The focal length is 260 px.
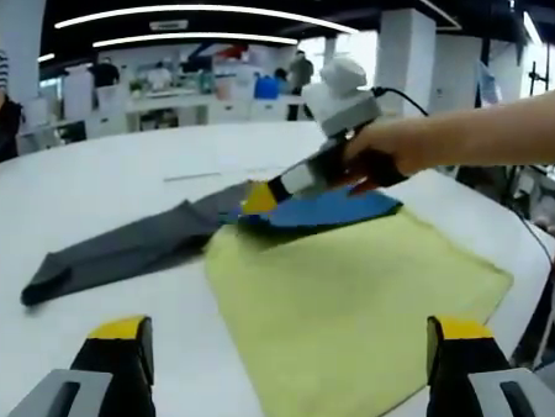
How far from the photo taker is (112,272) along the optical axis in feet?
0.84

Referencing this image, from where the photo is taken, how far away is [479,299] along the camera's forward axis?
0.24 m

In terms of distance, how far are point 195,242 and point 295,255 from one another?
0.13 meters

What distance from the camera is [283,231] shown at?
1.180ft

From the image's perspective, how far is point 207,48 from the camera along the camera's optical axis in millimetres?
5194

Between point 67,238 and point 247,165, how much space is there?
419mm

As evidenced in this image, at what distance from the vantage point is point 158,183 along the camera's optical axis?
493mm

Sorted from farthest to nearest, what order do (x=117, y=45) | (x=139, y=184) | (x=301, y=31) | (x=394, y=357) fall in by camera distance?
(x=301, y=31) → (x=117, y=45) → (x=139, y=184) → (x=394, y=357)

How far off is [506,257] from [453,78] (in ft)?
16.10

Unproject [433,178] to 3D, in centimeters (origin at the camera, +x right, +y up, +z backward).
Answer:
(43.0, 8.4, -62.9)

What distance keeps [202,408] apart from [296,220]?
27.9 cm

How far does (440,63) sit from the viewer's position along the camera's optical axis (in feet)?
12.07

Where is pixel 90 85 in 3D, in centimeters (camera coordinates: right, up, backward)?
(-166.0, 107.6, -168.4)

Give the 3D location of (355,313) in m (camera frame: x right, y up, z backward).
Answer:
(0.075, -0.103, -0.232)

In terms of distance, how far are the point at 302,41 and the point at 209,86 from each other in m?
2.85

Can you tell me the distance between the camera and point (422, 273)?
0.934 feet

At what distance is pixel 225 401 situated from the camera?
15.0cm

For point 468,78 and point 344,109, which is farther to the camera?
point 468,78

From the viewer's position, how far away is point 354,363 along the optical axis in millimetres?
183

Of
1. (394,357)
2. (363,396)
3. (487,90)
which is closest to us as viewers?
(363,396)

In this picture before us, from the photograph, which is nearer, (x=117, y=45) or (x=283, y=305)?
(x=283, y=305)

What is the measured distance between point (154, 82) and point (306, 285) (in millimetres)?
6000

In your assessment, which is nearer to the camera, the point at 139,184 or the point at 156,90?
the point at 139,184
